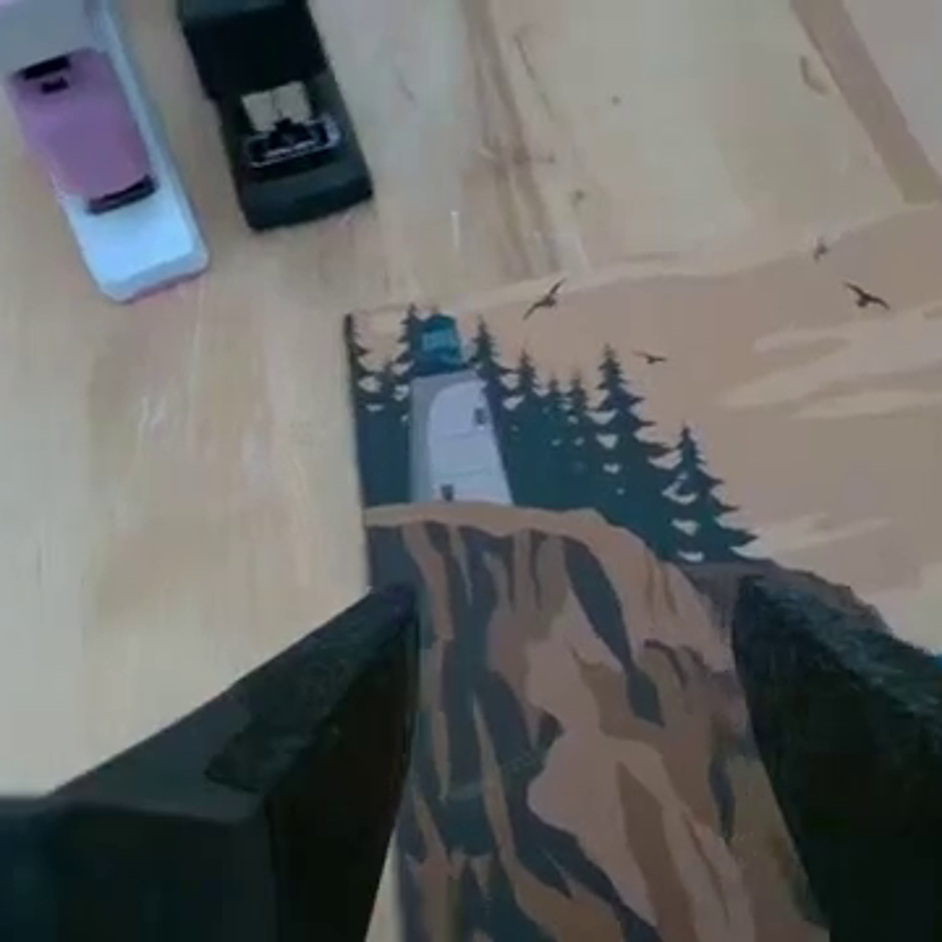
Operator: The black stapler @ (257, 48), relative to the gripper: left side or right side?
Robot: left
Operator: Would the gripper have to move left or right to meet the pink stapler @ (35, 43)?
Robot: left
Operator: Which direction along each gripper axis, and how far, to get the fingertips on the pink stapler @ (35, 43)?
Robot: 106 millimeters to the left, then 76 millimeters up, then 91 millimeters forward
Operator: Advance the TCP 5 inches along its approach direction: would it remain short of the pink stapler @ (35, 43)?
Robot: no
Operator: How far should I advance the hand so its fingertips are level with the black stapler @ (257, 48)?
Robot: 118 millimeters
